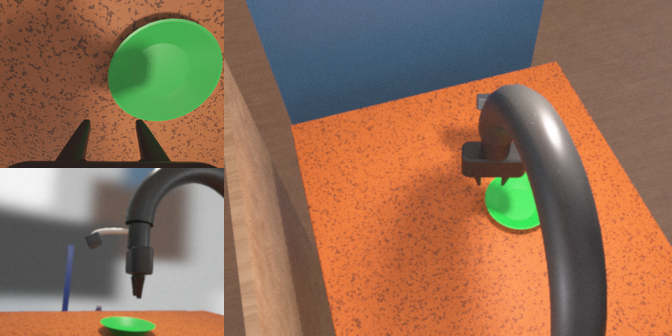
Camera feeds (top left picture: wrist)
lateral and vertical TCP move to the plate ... Right 72mm, then up 14mm
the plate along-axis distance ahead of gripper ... 95mm
